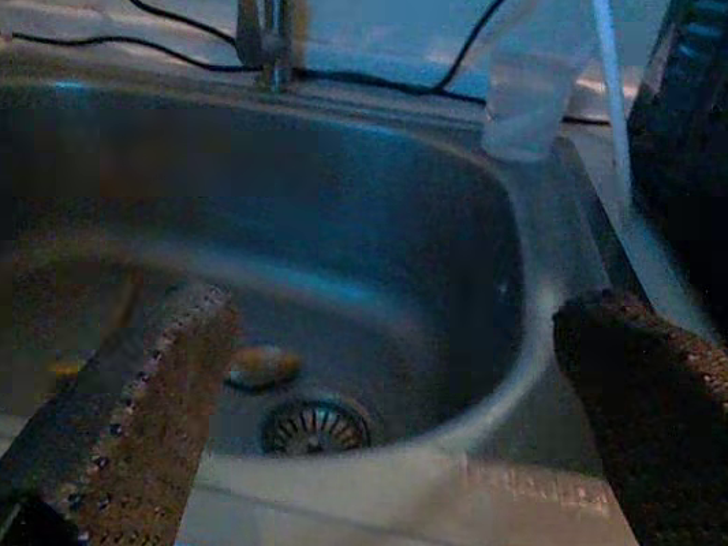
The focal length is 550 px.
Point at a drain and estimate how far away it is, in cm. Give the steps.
Location: (302, 426)
Opposite edges: (262, 427), (366, 427)
Size in pixels = 366 - 262 = 104 px
True size ≈ 7.9 cm
Distance from the camera = focal length · true size / size in pixels = 550 · 7.9 / 104 = 41.8 cm
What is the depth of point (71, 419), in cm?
6.1
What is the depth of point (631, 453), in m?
0.081
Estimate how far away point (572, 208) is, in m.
0.347
